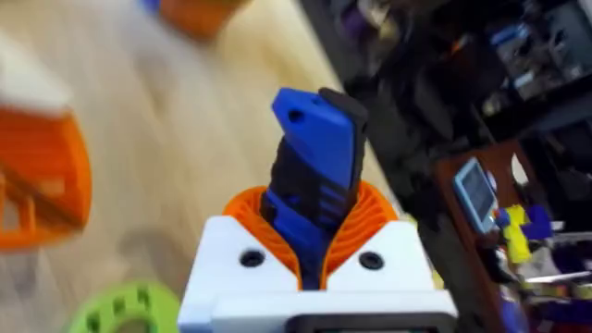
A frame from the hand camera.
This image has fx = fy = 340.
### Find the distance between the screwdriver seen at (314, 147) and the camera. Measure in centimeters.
15.7 centimeters

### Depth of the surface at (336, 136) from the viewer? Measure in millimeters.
156 millimeters

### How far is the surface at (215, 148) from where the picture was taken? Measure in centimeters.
41.7 centimeters

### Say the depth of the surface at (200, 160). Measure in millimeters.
395 millimeters

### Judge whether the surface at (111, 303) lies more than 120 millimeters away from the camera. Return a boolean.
true

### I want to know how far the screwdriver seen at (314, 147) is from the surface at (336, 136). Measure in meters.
0.011 meters

